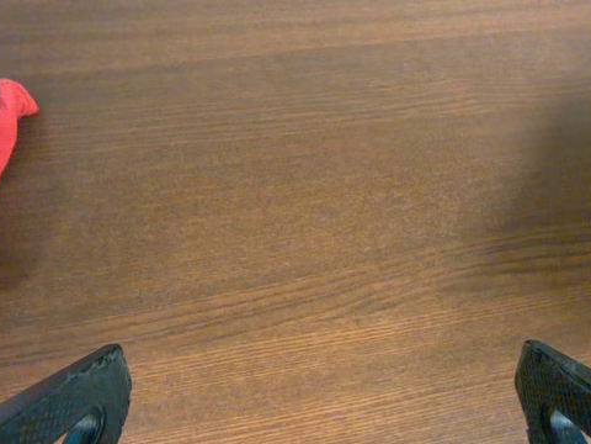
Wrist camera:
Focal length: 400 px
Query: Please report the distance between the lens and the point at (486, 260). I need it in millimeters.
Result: ~305 millimeters
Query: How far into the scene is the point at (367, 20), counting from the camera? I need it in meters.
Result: ~0.433 meters
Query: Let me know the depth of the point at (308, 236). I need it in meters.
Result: ~0.317 meters
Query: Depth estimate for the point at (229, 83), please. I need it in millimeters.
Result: ~391 millimeters
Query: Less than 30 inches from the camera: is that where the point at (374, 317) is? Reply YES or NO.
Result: YES
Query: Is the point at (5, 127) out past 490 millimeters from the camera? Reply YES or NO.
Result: NO
